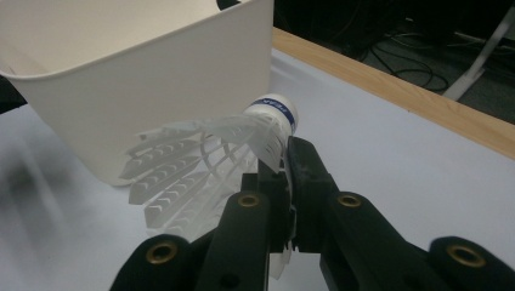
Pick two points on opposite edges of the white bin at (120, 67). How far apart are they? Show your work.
Real span ≈ 24.3 cm
Edge pixels: (21, 92), (265, 92)
Span in pixels = 265 - 21 = 244 px
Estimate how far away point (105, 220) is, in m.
0.260
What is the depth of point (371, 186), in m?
0.280
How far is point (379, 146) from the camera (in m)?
0.317
